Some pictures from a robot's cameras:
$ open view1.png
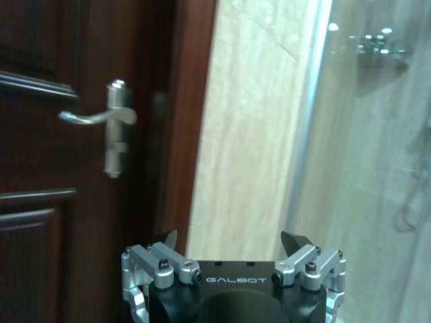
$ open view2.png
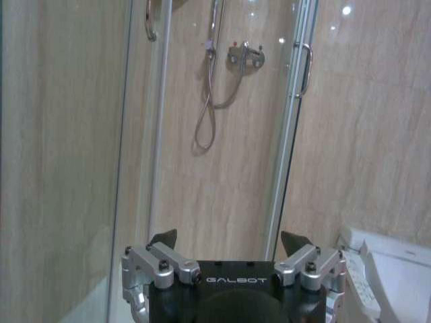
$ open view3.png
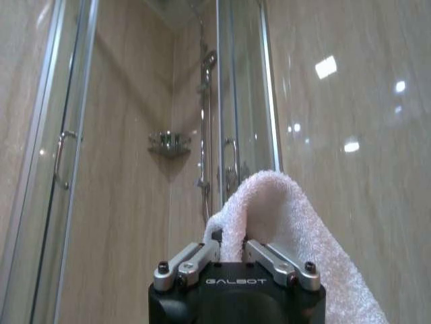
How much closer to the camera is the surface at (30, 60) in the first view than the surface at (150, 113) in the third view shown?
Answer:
1303 millimeters
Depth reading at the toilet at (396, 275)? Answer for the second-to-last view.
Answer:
918 millimeters
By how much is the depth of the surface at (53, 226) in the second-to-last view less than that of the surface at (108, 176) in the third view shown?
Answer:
500 millimeters
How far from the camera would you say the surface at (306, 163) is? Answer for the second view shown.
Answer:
1291 millimeters
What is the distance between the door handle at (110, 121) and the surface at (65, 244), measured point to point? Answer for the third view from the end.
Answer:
206 millimeters
